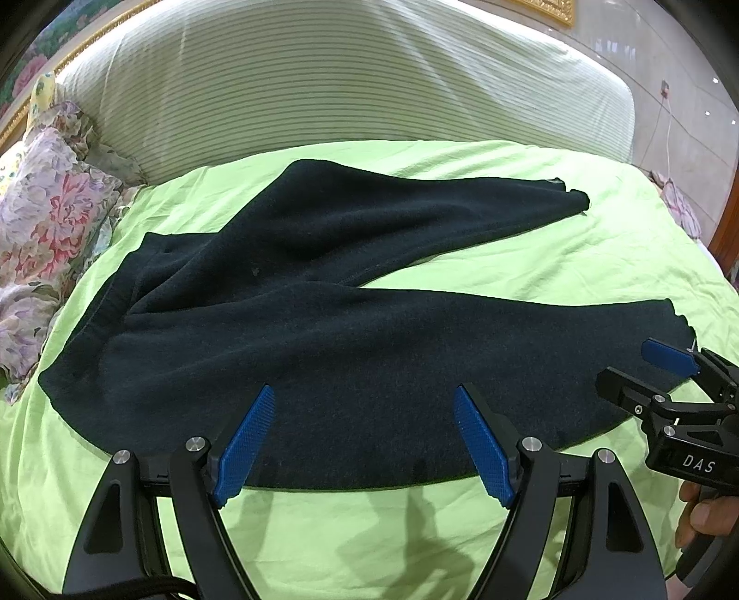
Taking depth into account, pixel column 357, row 172 and the dark pants seen at column 324, row 323 are 7.0 inches apart.
Comparing the dark pants seen at column 324, row 323 and the green bed sheet seen at column 507, row 259, the more distant object is the green bed sheet.
Between pixel column 311, row 268 and pixel column 231, row 326, the one lying at greater depth is pixel column 311, row 268.
A straight line from pixel column 258, row 429 to the green bed sheet seen at column 507, row 259 would be 10.2 inches long.
The camera is separated from pixel column 536, row 156 by 16.9 inches.
